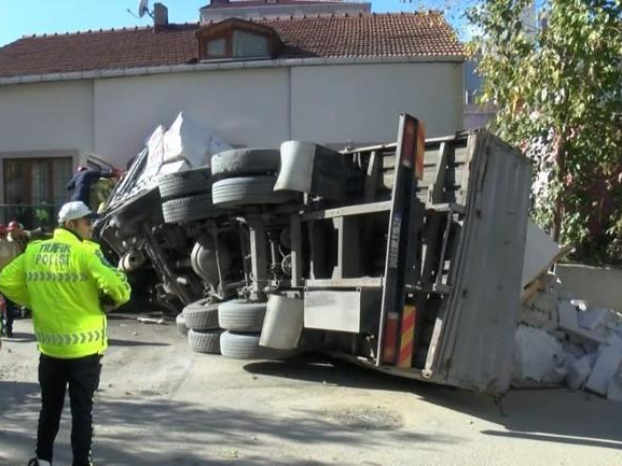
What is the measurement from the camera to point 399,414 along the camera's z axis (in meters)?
5.97

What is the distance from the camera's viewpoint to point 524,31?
32.1ft

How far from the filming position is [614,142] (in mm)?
9723

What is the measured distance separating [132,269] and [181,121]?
3.24 m

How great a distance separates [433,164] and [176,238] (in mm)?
4064

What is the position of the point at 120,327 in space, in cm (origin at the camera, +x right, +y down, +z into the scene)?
(-263, 131, 1029)

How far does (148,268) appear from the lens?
10460 millimetres

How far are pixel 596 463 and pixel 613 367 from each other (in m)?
2.32

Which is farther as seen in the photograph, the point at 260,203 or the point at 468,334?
the point at 260,203

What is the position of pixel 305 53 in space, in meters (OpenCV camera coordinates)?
(-0.12, -3.84, 16.11)

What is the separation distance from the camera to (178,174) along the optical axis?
821 cm

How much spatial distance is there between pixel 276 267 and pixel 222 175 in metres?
1.05

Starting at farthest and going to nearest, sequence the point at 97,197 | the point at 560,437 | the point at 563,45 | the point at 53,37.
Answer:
the point at 53,37, the point at 97,197, the point at 563,45, the point at 560,437

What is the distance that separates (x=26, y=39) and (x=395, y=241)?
56.6 feet

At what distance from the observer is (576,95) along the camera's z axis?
9.09m

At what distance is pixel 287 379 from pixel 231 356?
0.63 meters

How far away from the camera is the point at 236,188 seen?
7.00m

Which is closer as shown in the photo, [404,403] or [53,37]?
[404,403]

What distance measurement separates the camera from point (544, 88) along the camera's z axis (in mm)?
9328

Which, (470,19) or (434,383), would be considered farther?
(470,19)

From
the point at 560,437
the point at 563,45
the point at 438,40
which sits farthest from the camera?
the point at 438,40

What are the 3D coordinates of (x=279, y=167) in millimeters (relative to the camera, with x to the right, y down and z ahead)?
(-290, -609, 6975)

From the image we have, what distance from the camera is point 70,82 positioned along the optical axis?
1648cm
